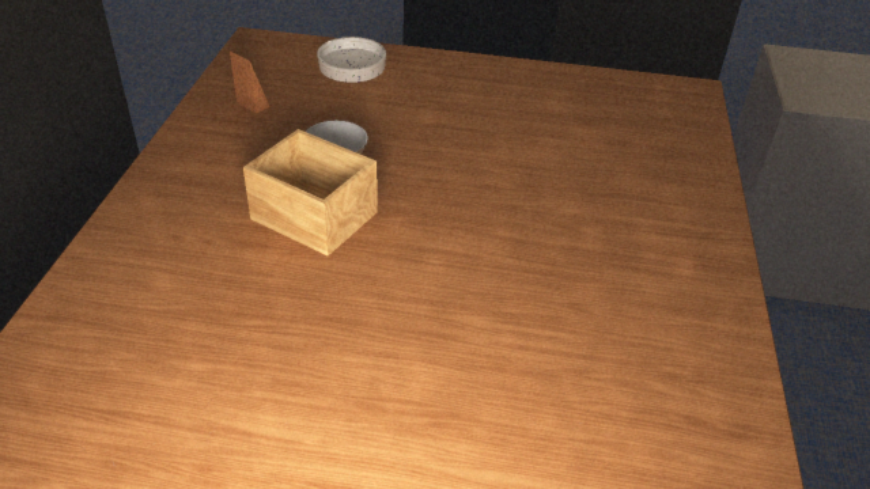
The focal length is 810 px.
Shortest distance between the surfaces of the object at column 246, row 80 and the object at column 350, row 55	11.8 cm
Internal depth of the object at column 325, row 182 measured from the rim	7.2 cm
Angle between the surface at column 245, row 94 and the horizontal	90°
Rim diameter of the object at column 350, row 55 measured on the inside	10.0 cm
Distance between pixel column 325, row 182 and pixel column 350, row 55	35.8 cm
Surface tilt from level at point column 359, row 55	2°
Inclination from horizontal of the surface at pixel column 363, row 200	90°
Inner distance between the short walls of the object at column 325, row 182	10.8 cm
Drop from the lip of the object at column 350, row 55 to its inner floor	1.7 cm
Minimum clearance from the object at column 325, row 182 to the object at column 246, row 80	17.7 cm
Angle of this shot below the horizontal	41°
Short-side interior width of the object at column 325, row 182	8.9 cm
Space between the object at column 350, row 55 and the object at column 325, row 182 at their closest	25.4 cm
